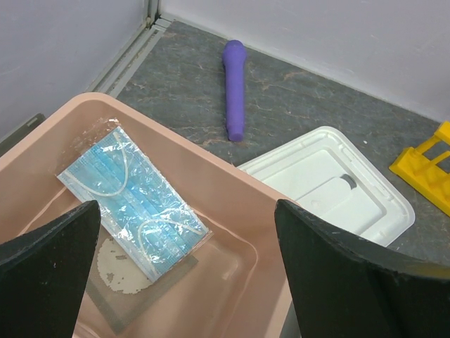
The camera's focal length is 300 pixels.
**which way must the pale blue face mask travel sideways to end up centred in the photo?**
right

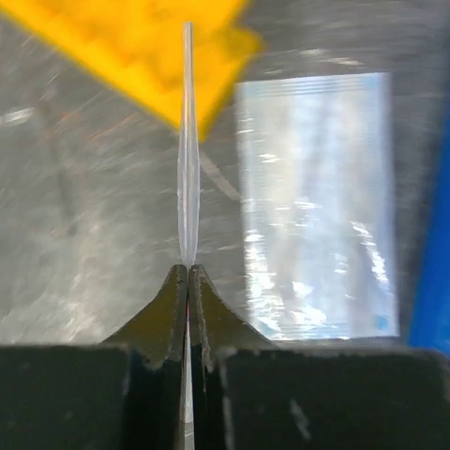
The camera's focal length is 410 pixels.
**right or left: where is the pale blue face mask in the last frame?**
right

